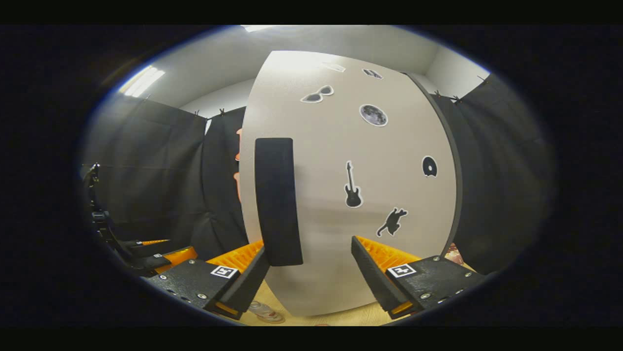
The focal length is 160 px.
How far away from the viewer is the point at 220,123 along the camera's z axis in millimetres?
688

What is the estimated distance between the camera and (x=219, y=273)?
6.0 cm

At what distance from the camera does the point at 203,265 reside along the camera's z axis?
0.06 metres

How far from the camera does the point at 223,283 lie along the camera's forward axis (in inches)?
2.03

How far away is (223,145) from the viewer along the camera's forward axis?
695 mm

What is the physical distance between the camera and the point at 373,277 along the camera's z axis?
7.8cm

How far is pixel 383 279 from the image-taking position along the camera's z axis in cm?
6.4

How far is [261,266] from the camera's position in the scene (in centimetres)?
9.6
